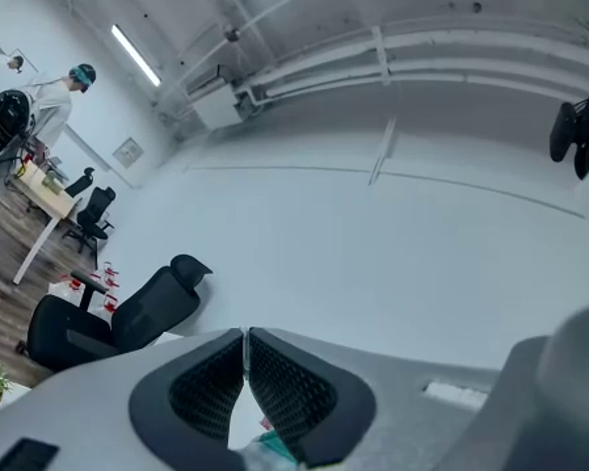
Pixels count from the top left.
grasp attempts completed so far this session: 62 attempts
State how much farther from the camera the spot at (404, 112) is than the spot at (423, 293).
It's 0.74 m farther away.
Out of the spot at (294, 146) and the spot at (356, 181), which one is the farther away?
I think the spot at (294, 146).
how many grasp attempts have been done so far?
62 attempts have been completed so far.
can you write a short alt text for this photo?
a tilted wide-angle view past black gripper fingers into a room with pale walls, black office chairs and a desk.
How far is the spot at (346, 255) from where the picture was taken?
0.98 m, roughly.
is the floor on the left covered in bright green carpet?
no, it looks like brown wood
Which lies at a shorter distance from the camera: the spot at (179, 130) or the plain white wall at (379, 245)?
The plain white wall at (379, 245) is nearer the lens.
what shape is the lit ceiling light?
it's a long, thin, straight strip.
